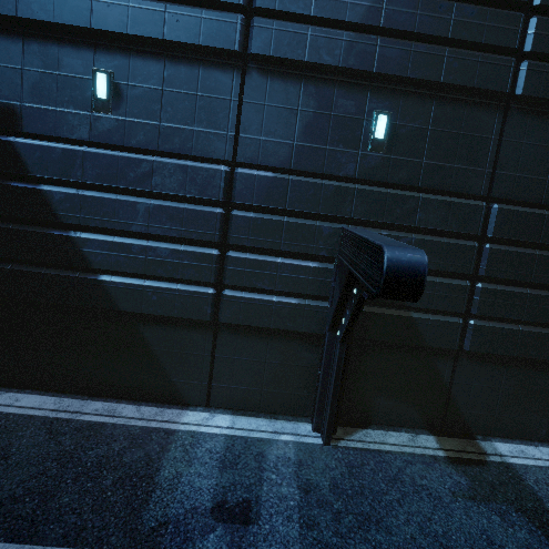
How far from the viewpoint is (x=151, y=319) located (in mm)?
8787

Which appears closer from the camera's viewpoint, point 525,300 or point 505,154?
point 505,154

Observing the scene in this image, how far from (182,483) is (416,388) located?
5.72 meters

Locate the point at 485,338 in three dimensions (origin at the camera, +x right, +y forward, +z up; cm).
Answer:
(512, 846, -154)

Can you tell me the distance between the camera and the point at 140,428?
27.2 ft

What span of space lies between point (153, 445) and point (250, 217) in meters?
5.19

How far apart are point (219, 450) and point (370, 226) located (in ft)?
19.4

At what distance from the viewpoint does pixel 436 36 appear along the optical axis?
23.2 feet

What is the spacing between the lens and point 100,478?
6901 millimetres

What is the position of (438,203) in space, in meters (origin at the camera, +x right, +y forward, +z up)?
(3.77, 7.81, 1.64)

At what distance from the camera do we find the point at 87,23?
7.23 m

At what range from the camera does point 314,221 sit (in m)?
8.04

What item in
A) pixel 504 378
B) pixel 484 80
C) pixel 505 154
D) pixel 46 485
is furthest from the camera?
pixel 504 378

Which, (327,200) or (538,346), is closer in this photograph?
(327,200)

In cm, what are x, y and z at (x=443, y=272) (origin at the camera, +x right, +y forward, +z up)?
(400, 818, 7)

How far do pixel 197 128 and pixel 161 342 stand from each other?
510 cm

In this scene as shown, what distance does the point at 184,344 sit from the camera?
29.2ft

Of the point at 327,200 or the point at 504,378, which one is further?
the point at 504,378

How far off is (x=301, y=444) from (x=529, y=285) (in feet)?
21.8

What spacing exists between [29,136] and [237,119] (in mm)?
4728

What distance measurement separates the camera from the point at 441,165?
7830mm

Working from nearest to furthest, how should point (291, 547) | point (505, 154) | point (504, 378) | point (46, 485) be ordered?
point (291, 547)
point (46, 485)
point (505, 154)
point (504, 378)

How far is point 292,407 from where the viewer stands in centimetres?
919
